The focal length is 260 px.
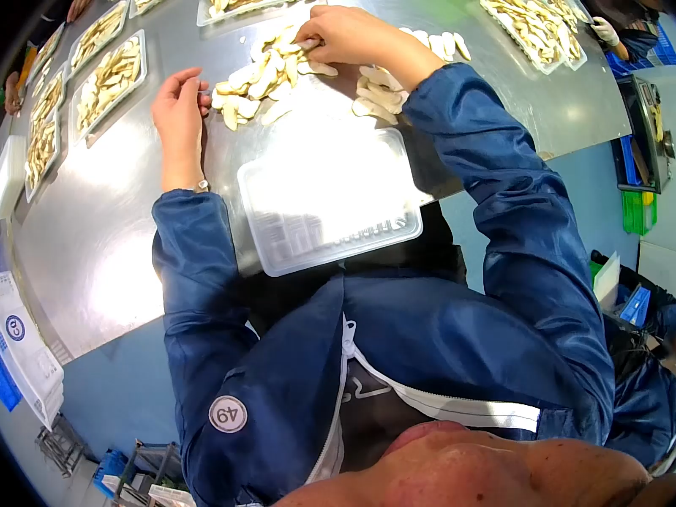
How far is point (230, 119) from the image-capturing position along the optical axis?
29.3 centimetres

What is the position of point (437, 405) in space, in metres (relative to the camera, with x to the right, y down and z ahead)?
(0.054, 0.085, 0.119)

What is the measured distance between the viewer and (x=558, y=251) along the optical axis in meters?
0.161

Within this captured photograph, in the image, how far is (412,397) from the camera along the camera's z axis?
0.131 meters

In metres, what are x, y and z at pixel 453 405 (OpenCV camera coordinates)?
(0.061, 0.083, 0.114)

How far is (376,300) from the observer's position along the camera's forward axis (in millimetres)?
218

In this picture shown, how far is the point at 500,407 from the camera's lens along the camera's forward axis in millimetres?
104

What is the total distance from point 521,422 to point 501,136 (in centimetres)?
23.6

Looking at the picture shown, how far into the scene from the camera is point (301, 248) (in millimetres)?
343

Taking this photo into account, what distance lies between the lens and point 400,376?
0.523 ft

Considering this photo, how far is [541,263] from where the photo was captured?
6.80 inches

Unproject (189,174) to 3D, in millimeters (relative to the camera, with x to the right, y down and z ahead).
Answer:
(-179, -93, 263)

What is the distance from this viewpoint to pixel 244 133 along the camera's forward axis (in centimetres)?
30.8
